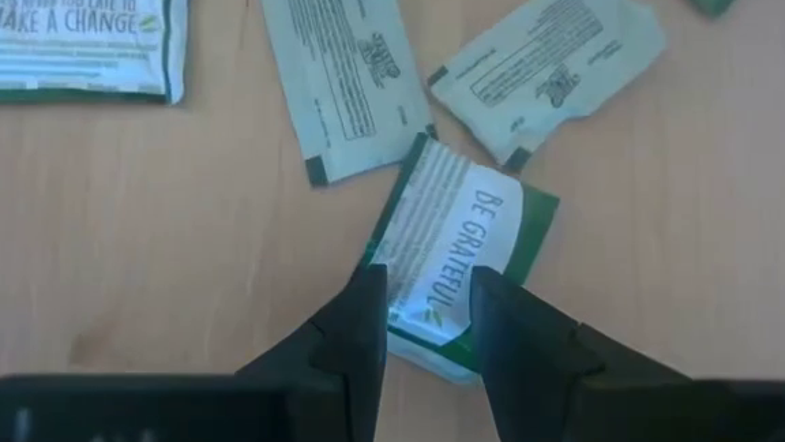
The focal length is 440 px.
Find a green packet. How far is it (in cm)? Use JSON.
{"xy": [466, 218], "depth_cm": 11.4}
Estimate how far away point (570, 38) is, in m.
0.119
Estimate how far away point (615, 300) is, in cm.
11.5
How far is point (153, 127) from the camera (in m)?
0.112
